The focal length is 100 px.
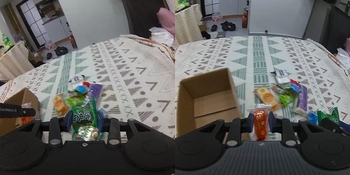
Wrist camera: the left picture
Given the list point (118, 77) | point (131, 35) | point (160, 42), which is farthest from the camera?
point (131, 35)

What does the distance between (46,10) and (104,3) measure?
2054 mm

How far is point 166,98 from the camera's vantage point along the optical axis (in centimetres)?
21.8

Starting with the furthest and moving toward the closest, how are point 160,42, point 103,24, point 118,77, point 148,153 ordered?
point 103,24
point 160,42
point 118,77
point 148,153

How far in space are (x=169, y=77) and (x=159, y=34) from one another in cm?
34.3

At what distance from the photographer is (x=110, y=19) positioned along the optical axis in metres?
1.230

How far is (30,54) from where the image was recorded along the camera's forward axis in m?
1.988

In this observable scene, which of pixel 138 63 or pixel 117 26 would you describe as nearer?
pixel 138 63

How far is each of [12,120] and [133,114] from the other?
44.9 centimetres

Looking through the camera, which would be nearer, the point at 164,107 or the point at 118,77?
the point at 164,107

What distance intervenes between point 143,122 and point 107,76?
22.1 centimetres

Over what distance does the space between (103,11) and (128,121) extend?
156.6 centimetres

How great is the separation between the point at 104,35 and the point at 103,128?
161.2cm

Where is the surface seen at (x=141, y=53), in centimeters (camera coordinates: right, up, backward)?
(23.8, 14.8, -37.5)

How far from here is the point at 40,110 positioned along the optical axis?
352 millimetres

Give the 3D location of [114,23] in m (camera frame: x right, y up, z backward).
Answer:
(0.411, 0.990, -1.273)

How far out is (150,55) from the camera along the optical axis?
32.7 cm

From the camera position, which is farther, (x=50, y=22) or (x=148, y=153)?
(x=50, y=22)

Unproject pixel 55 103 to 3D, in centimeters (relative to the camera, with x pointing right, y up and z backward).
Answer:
(-10.8, -5.3, -32.5)

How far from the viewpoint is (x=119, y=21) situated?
125.6 cm

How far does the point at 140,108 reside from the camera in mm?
238

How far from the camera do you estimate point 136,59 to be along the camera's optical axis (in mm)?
380

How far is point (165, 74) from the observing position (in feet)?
0.854
